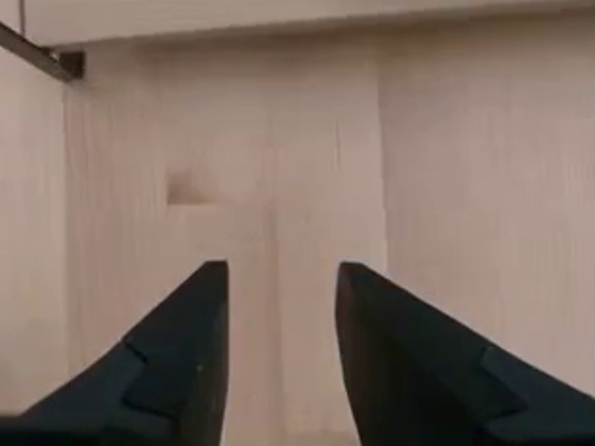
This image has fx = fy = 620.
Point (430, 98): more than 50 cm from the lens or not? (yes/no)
No.

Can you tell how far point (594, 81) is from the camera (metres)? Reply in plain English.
The depth of point (594, 81) is 0.279 m.

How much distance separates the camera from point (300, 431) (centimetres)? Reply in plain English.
Relative to the camera, point (300, 431) sits at a depth of 27.0 cm.

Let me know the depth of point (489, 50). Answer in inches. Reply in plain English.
Relative to the camera, point (489, 50) sits at a depth of 10.9 in.

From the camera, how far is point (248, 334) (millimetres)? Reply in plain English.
From where the picture was taken, point (248, 334) is about 270 mm away.

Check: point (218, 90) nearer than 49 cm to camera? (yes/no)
Yes.

